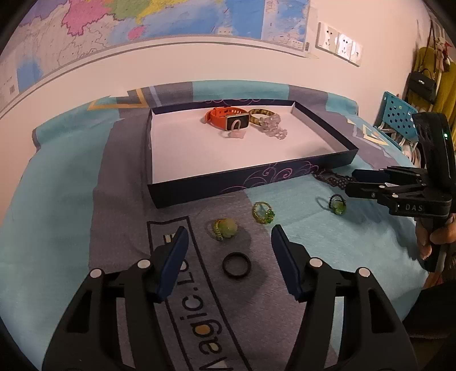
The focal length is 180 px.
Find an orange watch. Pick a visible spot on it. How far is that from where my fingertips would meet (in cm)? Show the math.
Where the fingertips would meet: pixel (229, 230), depth ≈ 13.1 cm
Orange watch: pixel (228, 119), depth ≈ 24.9 cm
Forward = object depth - fingertip depth = 24.9 - 13.1 = 11.8 cm
Right of the fingertips ≈ -0.1 cm
Down from the fingertips ≈ -13.2 cm
Distance = √(forward² + right² + down²) = √(11.8² + (-0.1)² + (-13.2)²) = 17.7 cm
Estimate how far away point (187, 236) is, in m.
0.112
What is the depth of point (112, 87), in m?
0.272
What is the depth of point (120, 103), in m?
0.290
